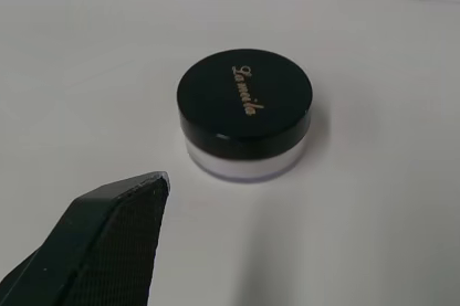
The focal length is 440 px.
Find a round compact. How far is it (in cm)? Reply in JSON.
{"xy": [244, 101], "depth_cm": 17.0}
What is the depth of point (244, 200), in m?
0.175
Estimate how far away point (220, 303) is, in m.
0.145
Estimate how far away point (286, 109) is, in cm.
16.8
